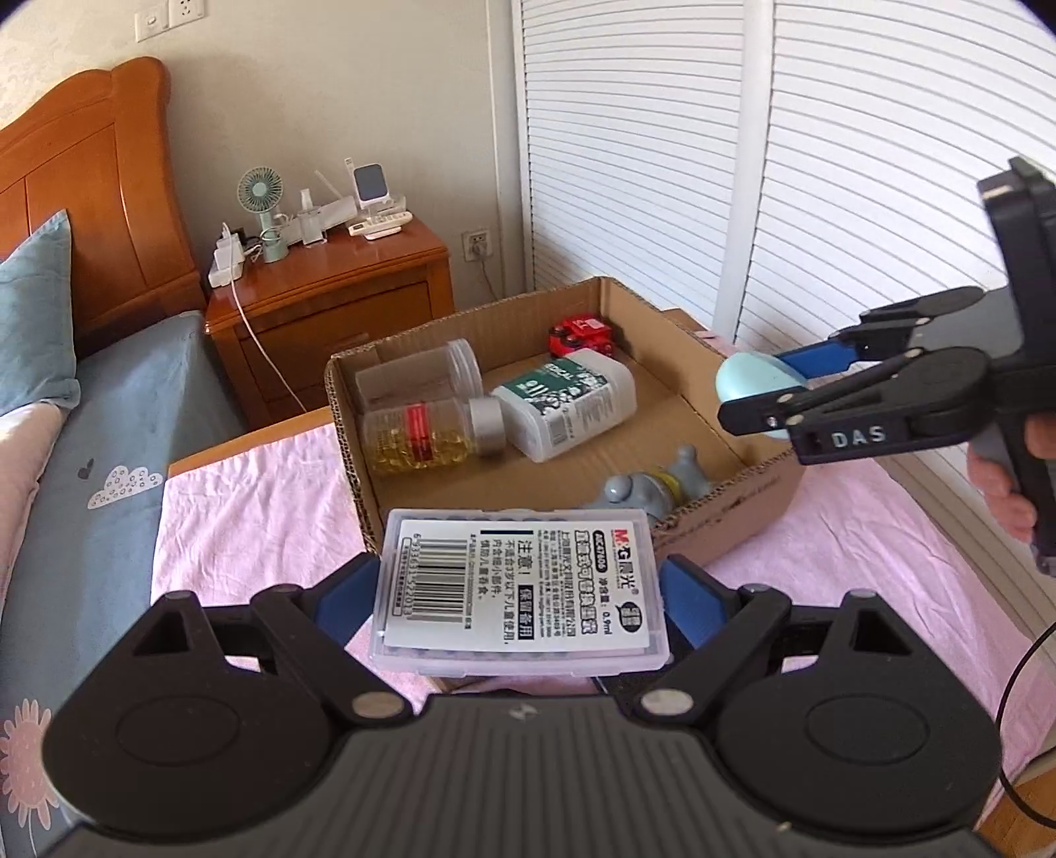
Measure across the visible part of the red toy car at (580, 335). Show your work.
Physical size: about 5.5 cm
Endpoints: (549, 335), (611, 335)
Apparent size = 611 - 549 = 62 px
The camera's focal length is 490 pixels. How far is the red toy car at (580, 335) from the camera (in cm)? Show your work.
Distance from the camera = focal length * physical size / apparent size = 490 * 5.5 / 62 = 43.5 cm
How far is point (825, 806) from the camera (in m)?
0.035
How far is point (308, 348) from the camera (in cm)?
86.3
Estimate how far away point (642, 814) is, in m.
0.040
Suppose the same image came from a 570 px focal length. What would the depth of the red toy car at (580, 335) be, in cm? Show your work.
Distance from the camera = focal length * physical size / apparent size = 570 * 5.5 / 62 = 50.6 cm
